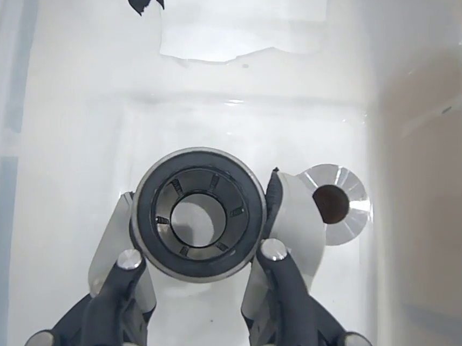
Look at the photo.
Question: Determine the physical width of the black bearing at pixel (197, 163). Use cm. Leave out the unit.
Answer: 5

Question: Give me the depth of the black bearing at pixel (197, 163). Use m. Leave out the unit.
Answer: 0.11

